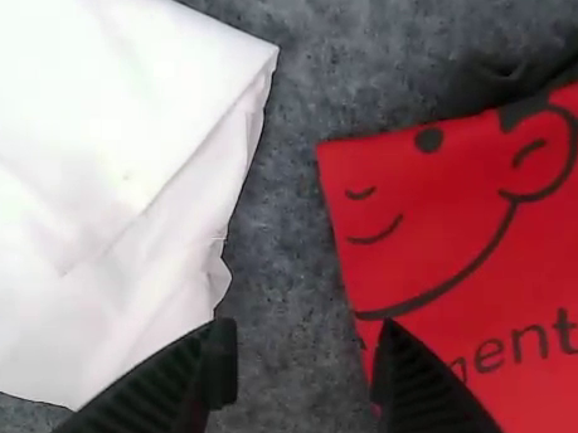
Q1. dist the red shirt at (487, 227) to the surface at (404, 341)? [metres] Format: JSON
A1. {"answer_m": 0.062}

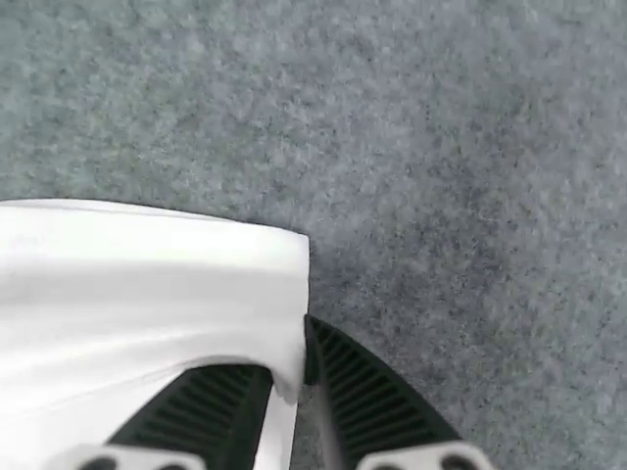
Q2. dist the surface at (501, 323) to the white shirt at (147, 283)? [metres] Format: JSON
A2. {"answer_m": 0.134}

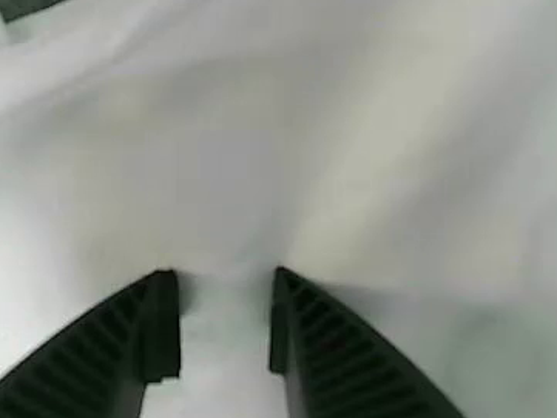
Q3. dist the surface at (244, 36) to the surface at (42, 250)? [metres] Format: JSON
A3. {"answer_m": 0.062}

